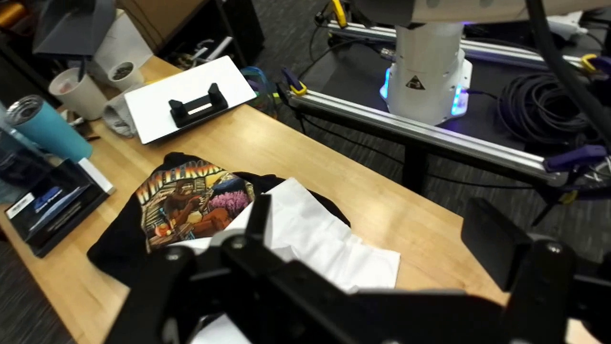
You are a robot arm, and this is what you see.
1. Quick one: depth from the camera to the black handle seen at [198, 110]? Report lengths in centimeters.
83.7
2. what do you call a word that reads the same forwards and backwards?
a palindrome
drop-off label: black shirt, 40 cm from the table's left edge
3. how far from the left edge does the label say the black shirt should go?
40 cm
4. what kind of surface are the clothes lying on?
they're on a light wooden tabletop.
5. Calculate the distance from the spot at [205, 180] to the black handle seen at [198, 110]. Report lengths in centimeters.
21.5
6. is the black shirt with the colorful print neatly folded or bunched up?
bunched up
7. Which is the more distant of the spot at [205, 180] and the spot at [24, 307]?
spot at [24, 307]
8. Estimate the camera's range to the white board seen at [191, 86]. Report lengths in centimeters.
89.0
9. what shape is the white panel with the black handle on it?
it's a flat rectangle with rounded corners.
